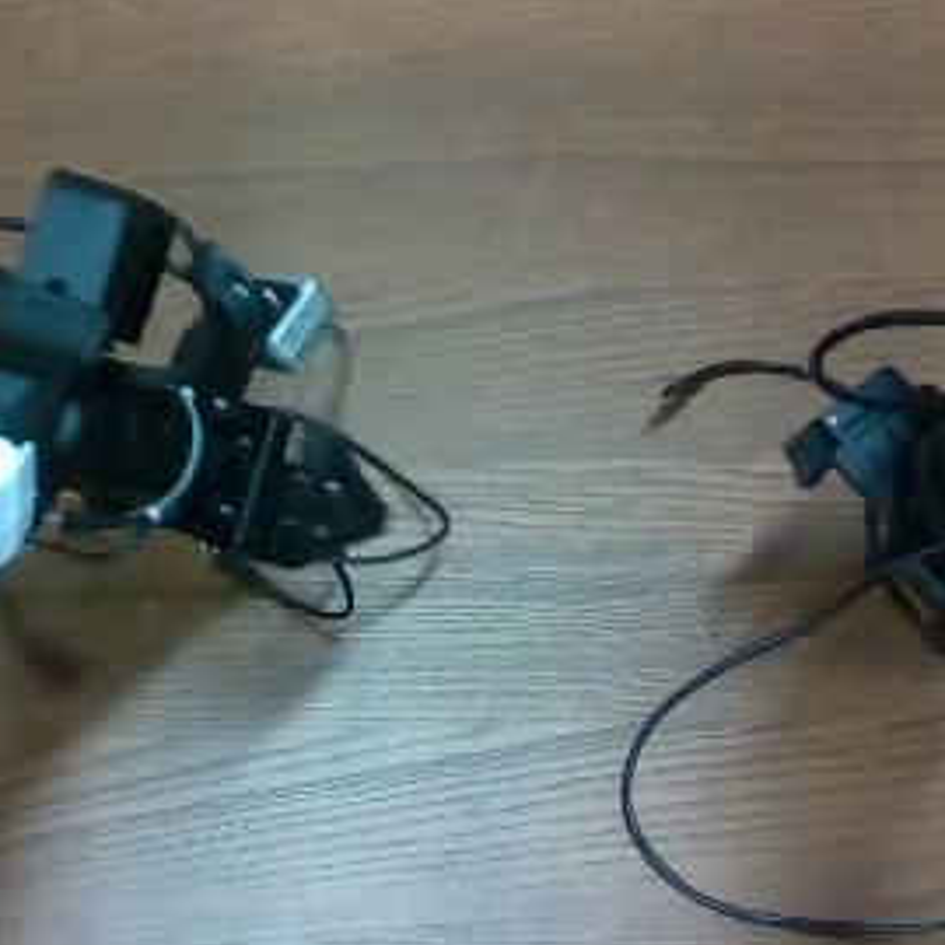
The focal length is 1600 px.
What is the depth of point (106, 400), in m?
0.611
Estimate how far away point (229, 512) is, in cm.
70.3
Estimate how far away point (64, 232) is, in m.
0.635
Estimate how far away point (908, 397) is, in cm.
77.6
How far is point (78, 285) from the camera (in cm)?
63.3
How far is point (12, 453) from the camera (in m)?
0.551
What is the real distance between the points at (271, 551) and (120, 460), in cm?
8.1
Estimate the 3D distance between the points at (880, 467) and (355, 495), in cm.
25.3
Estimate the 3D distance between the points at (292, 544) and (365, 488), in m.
0.064
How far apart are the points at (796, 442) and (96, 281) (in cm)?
37.7
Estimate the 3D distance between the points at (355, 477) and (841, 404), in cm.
25.5
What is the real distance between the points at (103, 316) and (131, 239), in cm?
4.1
